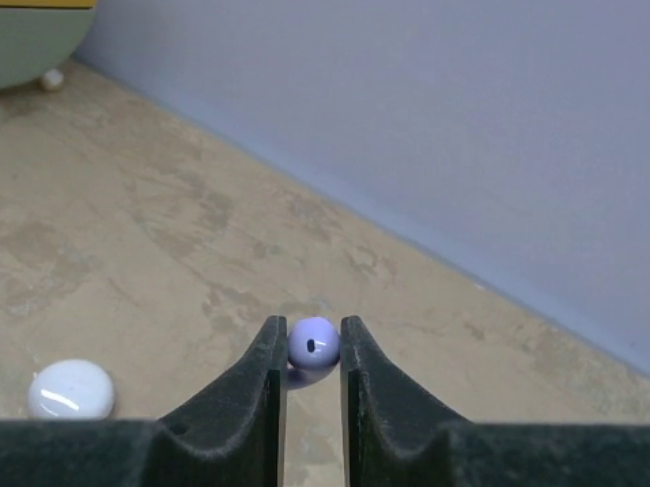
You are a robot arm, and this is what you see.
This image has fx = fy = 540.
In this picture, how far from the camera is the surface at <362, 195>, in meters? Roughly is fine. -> Roughly 0.59 meters from the viewpoint.
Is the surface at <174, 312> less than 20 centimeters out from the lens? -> No.
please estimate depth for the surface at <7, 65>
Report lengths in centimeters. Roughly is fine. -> I'd say 47 centimeters.
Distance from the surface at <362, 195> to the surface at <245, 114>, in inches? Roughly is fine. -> 6 inches
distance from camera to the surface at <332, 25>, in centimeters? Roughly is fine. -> Depth: 51 centimeters.
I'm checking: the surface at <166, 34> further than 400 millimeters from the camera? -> Yes.
